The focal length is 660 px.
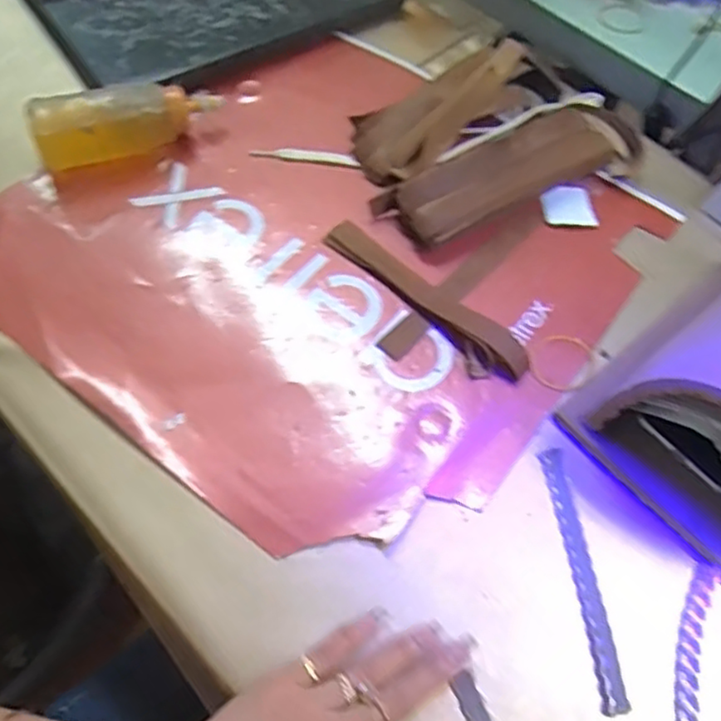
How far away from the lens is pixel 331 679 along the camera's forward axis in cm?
33.3

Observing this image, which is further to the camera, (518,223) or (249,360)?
(518,223)

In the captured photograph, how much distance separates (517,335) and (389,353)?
0.091 m

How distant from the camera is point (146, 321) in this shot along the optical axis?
44.5 cm

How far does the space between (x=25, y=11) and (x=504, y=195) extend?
45.0 cm

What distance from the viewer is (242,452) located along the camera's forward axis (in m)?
0.404

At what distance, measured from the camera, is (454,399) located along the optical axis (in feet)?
1.414

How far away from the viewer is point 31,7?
0.574 m

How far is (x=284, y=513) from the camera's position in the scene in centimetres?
38.7

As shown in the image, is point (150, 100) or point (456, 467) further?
point (150, 100)

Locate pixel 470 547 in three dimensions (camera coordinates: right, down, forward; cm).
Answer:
(6.4, 11.0, 38.7)

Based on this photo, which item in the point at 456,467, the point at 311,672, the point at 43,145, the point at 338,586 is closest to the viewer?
the point at 311,672

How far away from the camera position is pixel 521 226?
510 millimetres

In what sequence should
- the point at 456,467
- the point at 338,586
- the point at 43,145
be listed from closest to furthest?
1. the point at 338,586
2. the point at 456,467
3. the point at 43,145

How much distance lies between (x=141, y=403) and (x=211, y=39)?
0.336 meters

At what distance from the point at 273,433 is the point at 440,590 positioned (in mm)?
136

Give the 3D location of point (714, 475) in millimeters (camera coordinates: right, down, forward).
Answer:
(215, 70, 400)

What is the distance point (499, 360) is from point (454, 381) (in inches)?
1.35

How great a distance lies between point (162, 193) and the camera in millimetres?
504

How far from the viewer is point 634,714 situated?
13.73 inches

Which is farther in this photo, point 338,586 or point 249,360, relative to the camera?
point 249,360

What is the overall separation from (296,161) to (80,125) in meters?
0.160

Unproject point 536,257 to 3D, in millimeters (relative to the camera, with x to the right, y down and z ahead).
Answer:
(133, -77, 498)
